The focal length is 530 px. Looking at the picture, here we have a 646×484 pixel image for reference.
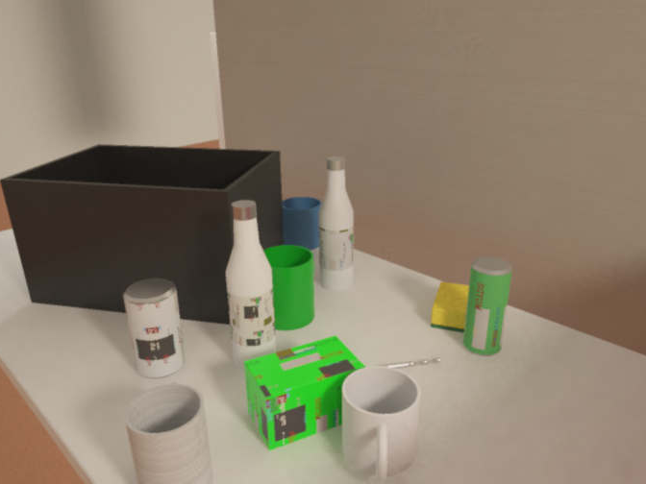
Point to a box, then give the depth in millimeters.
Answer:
(298, 390), 573 millimeters

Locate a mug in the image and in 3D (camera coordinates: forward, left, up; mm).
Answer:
[301, 222], at (1070, 44, 40)

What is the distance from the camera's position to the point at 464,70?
0.99 m

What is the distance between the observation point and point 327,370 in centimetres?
59.8

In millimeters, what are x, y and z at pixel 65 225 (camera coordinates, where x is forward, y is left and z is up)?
(826, 405, 26)

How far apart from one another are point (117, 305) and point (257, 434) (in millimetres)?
386

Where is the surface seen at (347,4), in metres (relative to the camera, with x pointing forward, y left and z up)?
(1.139, -0.053, 0.514)

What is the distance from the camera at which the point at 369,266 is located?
1.02 metres

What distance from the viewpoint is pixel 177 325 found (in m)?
0.70

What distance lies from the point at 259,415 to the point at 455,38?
765 millimetres

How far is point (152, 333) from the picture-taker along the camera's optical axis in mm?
676

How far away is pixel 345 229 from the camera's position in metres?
0.89

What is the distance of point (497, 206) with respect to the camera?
3.356 feet

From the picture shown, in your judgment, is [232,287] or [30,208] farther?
[30,208]

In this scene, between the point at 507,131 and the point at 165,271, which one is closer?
the point at 165,271

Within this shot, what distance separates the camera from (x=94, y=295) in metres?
0.87

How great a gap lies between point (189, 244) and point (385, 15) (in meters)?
0.64

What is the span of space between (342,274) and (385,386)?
13.34 inches

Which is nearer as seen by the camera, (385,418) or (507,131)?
(385,418)

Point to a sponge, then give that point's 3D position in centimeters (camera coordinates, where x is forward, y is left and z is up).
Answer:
[450,307], at (80.6, -19.4, -10.0)
